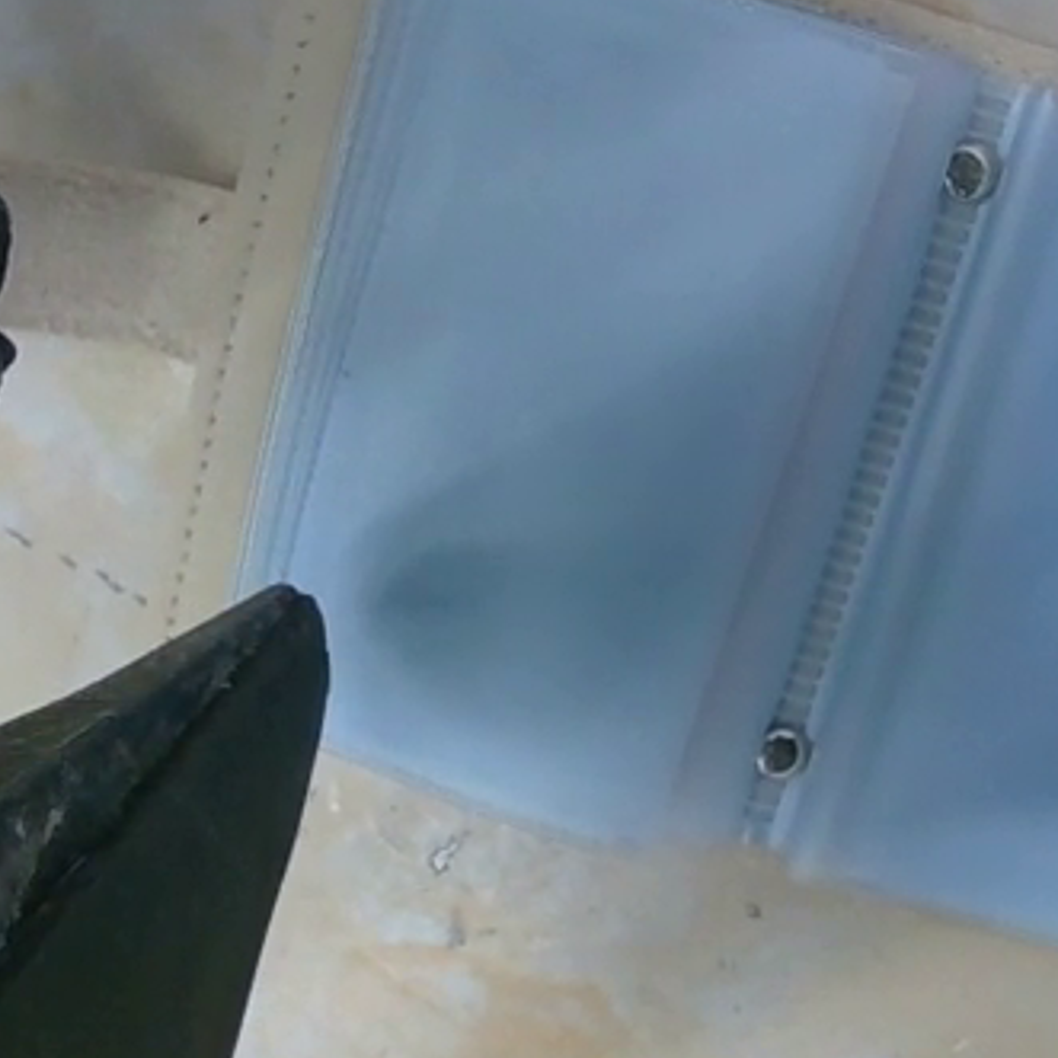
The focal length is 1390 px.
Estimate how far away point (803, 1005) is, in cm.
17.9
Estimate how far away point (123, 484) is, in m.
0.168
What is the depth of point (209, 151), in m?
0.159
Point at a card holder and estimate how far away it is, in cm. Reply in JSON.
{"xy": [823, 343], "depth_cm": 16.2}
